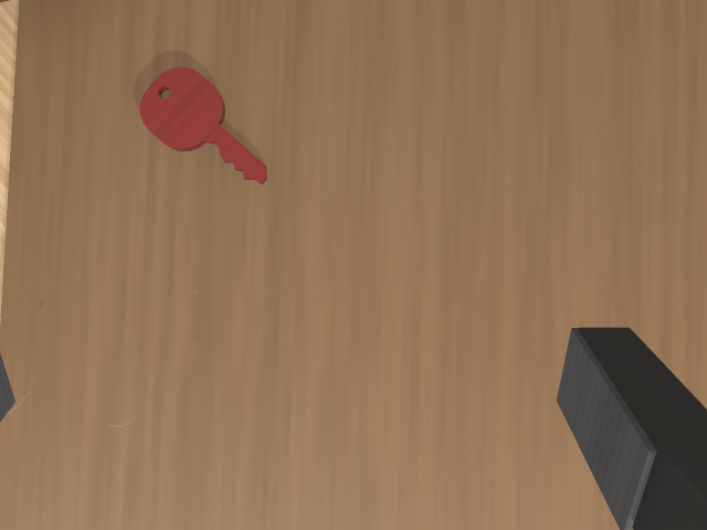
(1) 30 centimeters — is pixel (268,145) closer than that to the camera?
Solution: yes
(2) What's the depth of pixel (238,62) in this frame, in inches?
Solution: 7.4 inches
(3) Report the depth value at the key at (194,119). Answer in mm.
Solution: 184 millimeters
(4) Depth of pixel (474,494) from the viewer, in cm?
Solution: 18.3 centimeters
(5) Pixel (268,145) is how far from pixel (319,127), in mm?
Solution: 17 millimeters
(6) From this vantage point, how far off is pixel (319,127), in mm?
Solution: 188 millimeters
